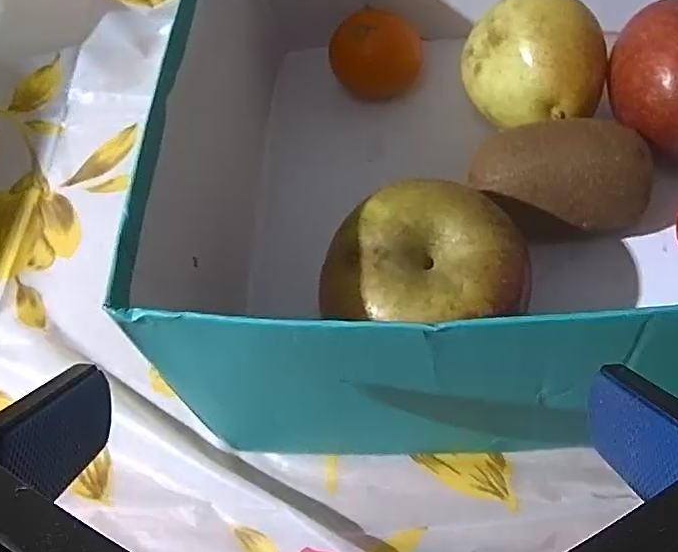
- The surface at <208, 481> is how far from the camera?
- Approximately 26 centimetres.
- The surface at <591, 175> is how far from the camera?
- Approximately 26 centimetres.
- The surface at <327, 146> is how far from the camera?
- Approximately 33 centimetres.
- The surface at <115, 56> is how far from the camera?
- Approximately 38 centimetres.
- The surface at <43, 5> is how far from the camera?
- Approximately 36 centimetres.
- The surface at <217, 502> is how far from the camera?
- Approximately 26 centimetres.
